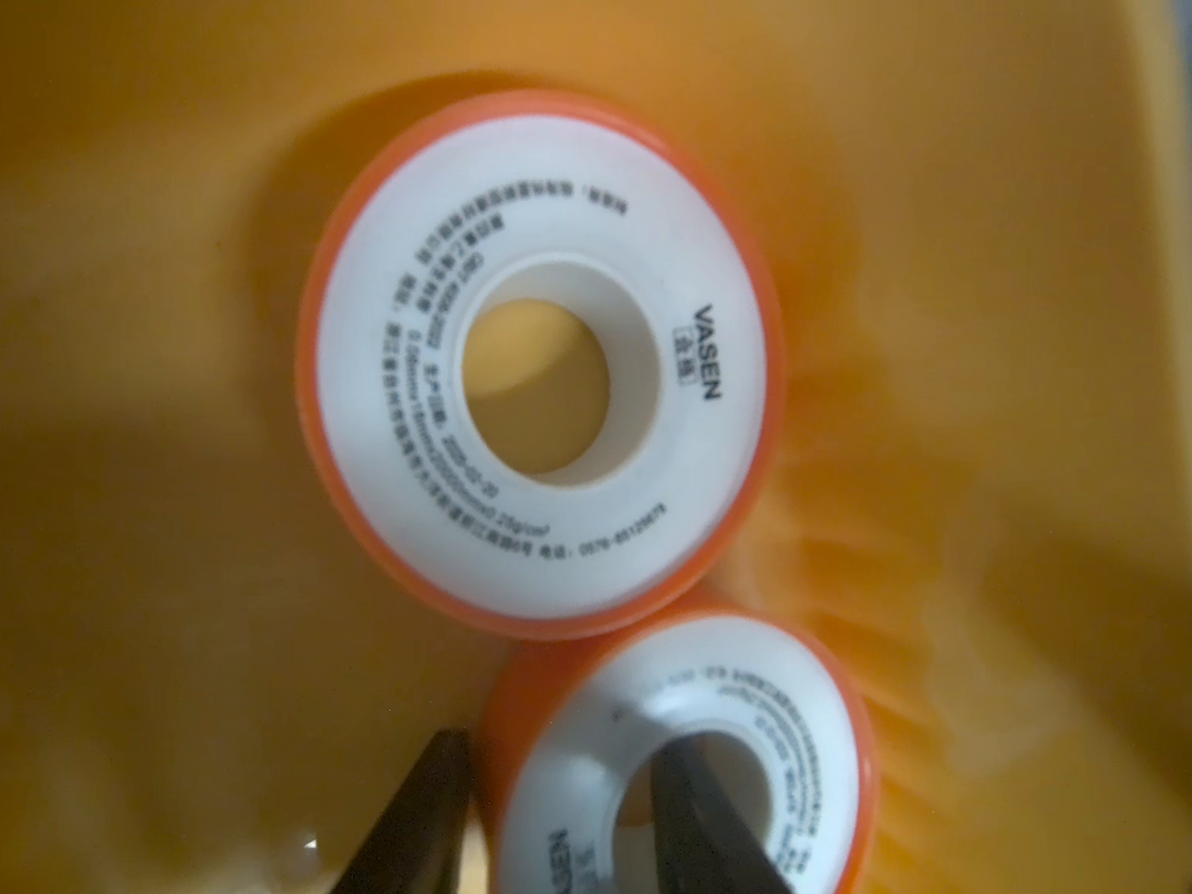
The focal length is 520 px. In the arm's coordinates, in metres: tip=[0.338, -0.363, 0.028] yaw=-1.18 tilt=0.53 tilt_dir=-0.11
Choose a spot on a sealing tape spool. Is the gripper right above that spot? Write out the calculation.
Sealing tape spool: at (807, 767)
Spot straight below the gripper: (573, 752)
Offset right in the image ≈ 0.036 m
Offset up in the image ≈ 0.003 m
Image right, in the arm's axes = (cos(yaw), sin(yaw)) = (cos(-1.18), sin(-1.18)) = (0.381, -0.925)
Image up, in the arm's axes = (-sin(yaw), cos(yaw)) = (0.925, 0.381)
Move = offset right × image right + offset up × image up = 0.036 × (0.381, -0.925) + 0.003 × (0.925, 0.381) = (0.016, -0.032) m
Goal = tip + move = (0.338, -0.363) + (0.016, -0.032) = (0.354, -0.395) m
Distance to move = √(0.016² + (-0.032)²) = 0.036 m
Lined up (within 0.02 m)? 0.036 ≥ 0.02, so no
